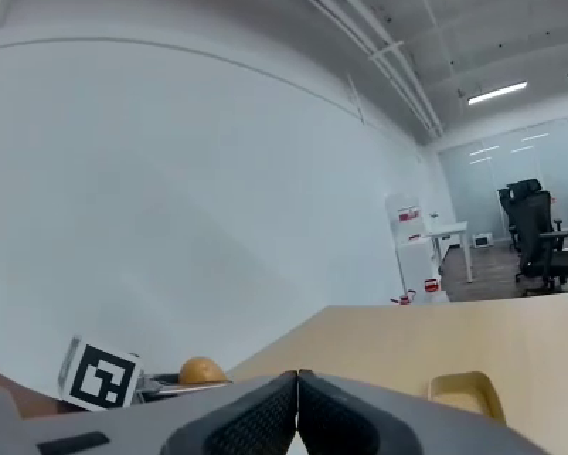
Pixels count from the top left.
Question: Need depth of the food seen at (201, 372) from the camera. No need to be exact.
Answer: 22 centimeters

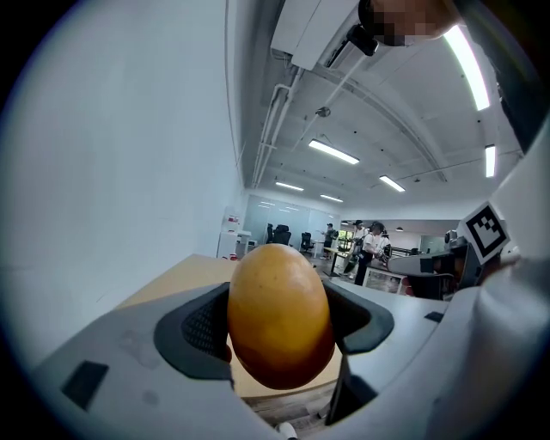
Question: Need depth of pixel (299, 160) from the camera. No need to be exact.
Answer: 421 centimeters

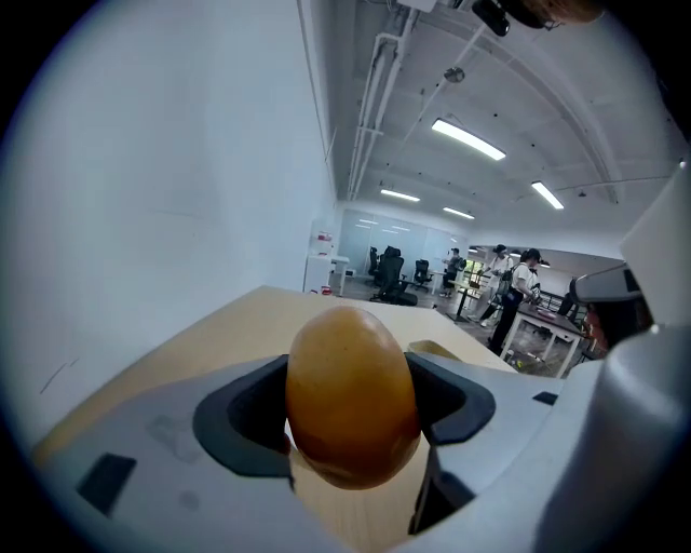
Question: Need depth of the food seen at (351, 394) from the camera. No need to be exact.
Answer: 7 centimeters

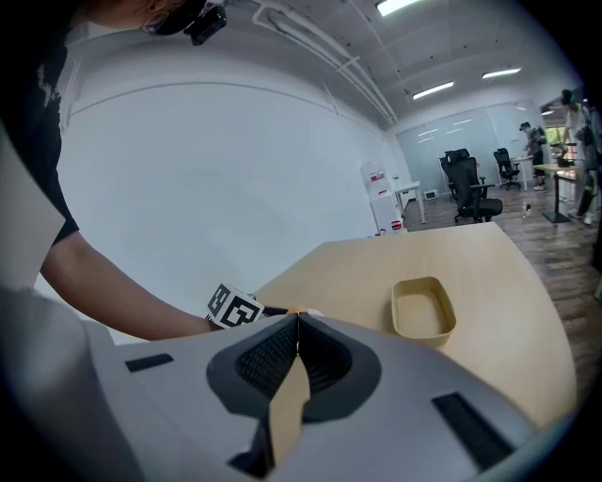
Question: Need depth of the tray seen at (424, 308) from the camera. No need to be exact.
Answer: 23 centimeters

